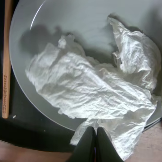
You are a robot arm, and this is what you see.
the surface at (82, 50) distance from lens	6 inches
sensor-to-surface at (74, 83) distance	6 inches
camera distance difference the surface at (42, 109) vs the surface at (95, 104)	2 inches
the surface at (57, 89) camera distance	6 inches
